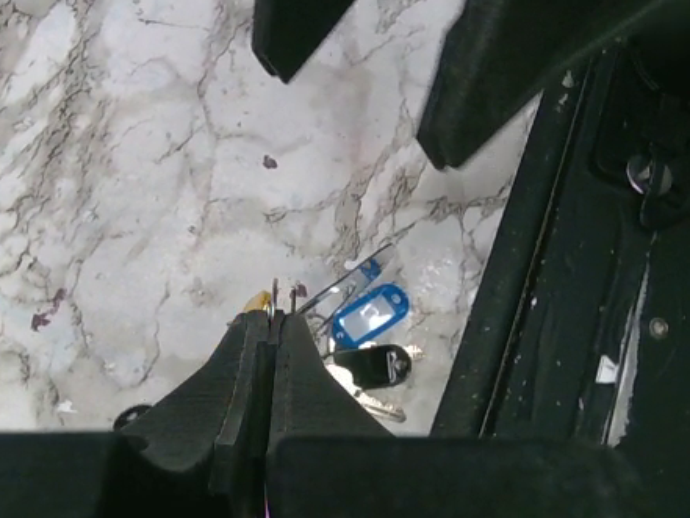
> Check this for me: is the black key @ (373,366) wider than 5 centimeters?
No
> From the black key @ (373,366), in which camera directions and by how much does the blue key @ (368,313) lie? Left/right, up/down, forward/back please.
Left 0.1 centimeters, then up 2.7 centimeters, then forward 1.4 centimeters
